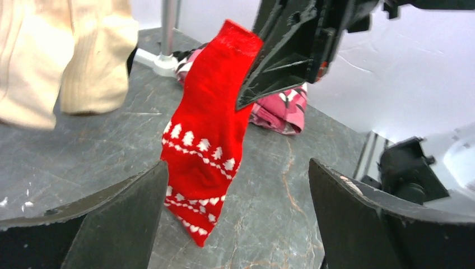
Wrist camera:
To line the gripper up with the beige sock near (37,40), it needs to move 0.174 m to the left.
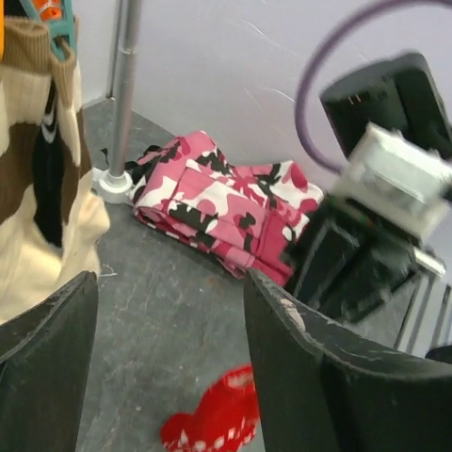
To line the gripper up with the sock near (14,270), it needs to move 0.126 m to the left.
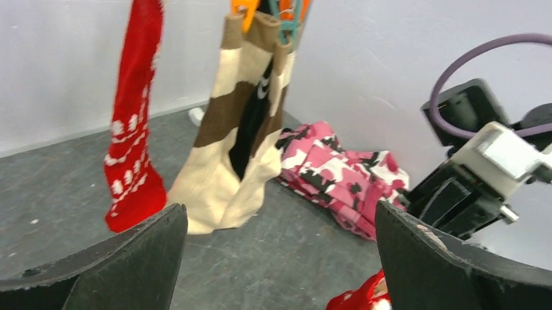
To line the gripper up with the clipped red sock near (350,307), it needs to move 0.070 m to the right.
